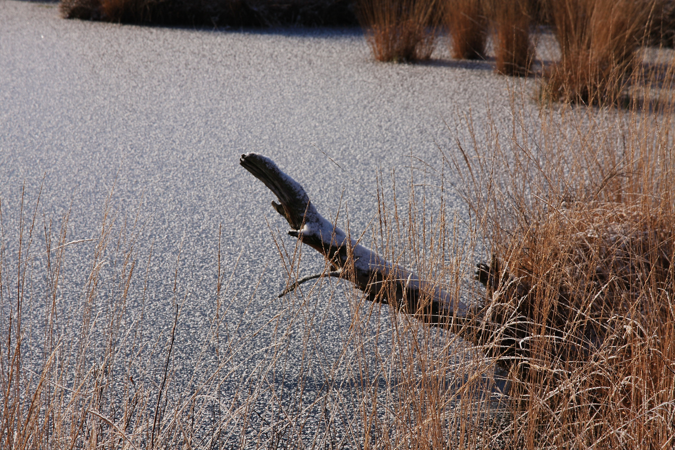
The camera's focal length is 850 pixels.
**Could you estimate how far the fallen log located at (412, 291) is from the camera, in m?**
3.38 m

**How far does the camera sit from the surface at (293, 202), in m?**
3.36 m

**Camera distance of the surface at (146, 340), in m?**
3.60 m

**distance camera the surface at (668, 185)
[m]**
3.48 m

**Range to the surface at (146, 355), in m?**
3.49 m

